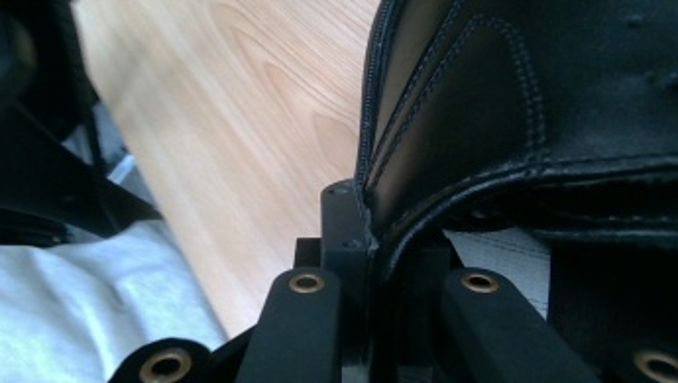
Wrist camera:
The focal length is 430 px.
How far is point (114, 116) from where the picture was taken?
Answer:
about 0.353 metres
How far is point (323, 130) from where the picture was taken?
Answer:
about 0.258 metres
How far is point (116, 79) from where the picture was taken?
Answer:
about 0.364 metres
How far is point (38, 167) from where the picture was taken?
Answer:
about 0.370 metres
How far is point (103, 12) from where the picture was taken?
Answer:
about 0.398 metres
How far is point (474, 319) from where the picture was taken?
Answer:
about 0.065 metres
